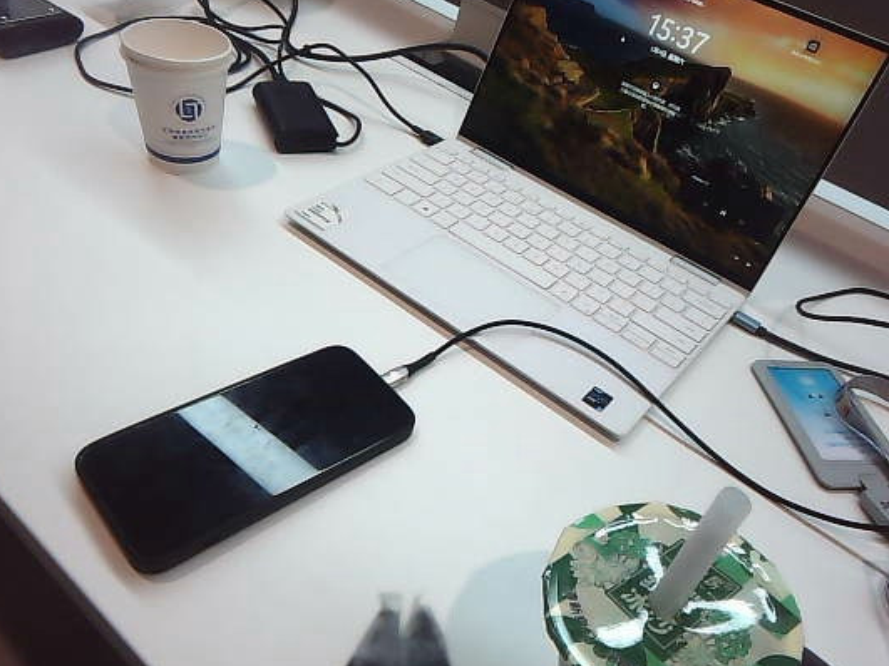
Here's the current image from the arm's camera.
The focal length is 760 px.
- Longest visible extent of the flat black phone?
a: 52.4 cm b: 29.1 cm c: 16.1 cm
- c
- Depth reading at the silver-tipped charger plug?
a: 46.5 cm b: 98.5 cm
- a
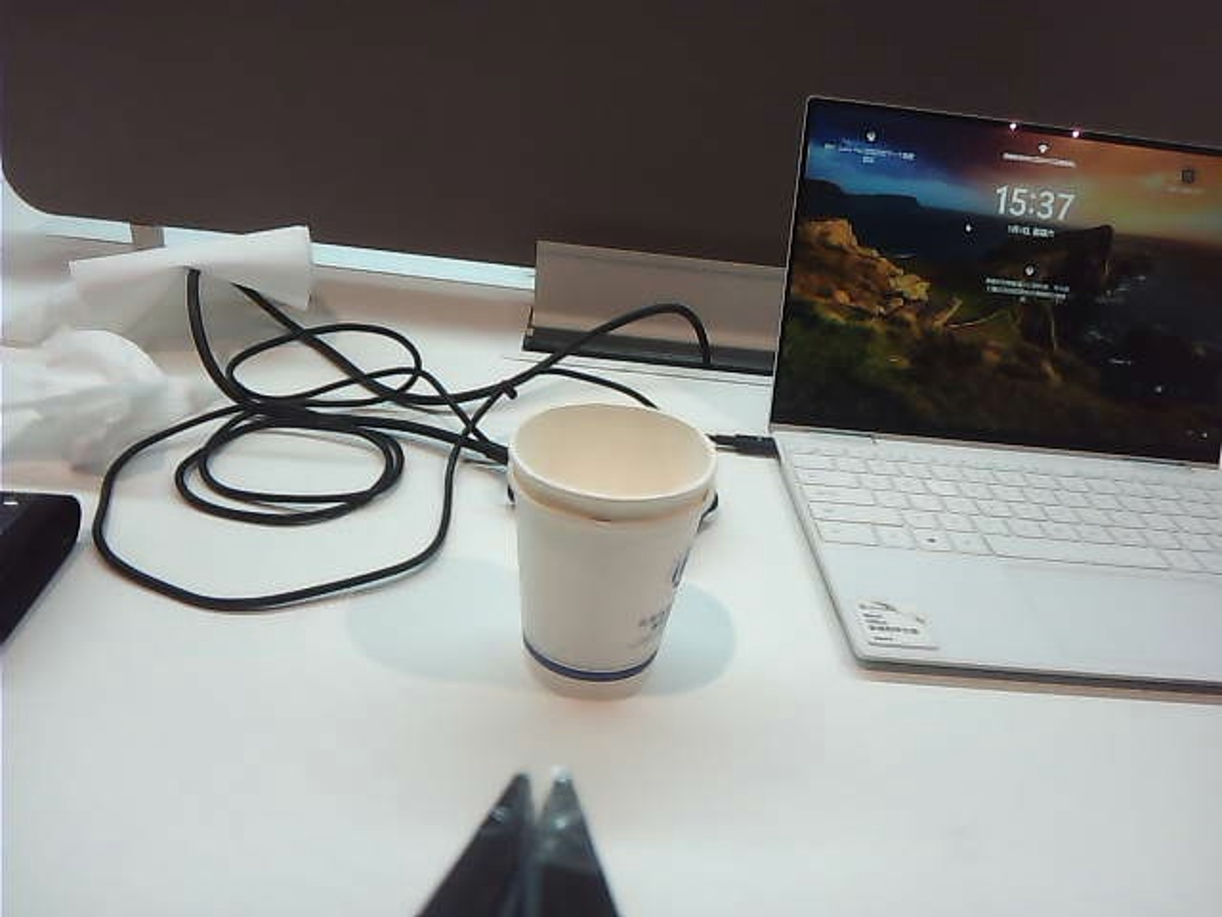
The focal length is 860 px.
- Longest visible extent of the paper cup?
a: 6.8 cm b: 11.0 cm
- b
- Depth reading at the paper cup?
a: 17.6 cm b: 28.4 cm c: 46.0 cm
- b
